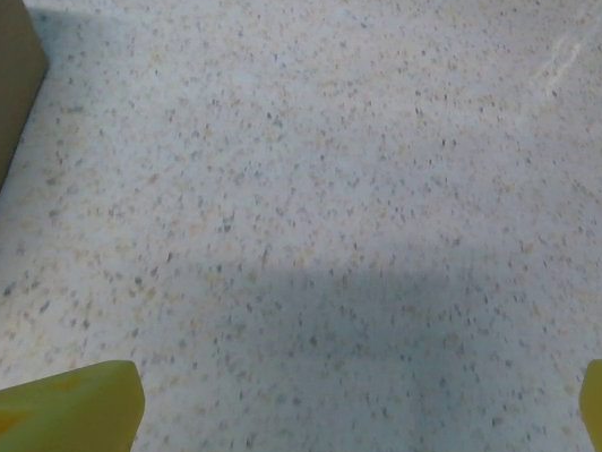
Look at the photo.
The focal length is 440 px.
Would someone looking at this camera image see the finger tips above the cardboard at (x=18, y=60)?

No.

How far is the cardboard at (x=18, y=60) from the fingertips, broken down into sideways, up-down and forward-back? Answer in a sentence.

I'd say 15.8 centimeters to the left, 4.8 centimeters up and 14.6 centimeters forward.

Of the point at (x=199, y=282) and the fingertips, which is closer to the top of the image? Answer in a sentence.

The point at (x=199, y=282) is nearer the top of the image than the fingertips.

